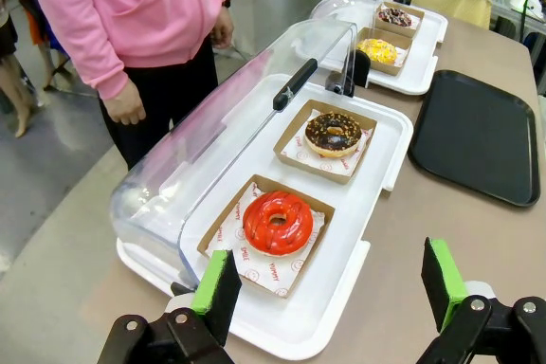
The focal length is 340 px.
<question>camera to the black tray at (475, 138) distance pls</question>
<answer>About 61.6 centimeters from the camera.</answer>
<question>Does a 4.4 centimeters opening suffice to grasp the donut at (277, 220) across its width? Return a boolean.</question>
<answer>false</answer>
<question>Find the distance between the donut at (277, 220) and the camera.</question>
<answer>The donut at (277, 220) sits about 45.4 centimeters away.</answer>
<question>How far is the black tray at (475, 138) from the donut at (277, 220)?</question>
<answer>42.2 centimeters or so.</answer>
